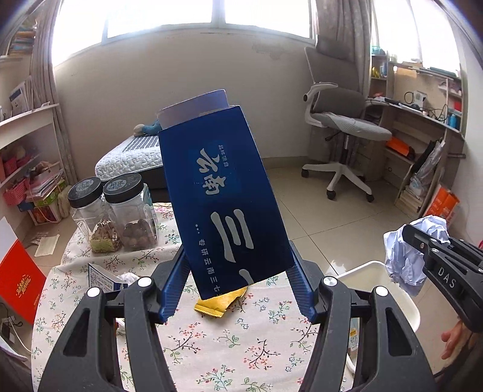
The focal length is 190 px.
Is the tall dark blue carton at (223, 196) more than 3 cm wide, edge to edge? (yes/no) Yes
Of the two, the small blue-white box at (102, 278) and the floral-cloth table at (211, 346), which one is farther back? The small blue-white box
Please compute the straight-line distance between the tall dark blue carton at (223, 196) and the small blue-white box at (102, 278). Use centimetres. Roughly 32.2 cm
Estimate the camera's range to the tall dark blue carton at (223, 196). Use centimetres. Roughly 9.6 cm
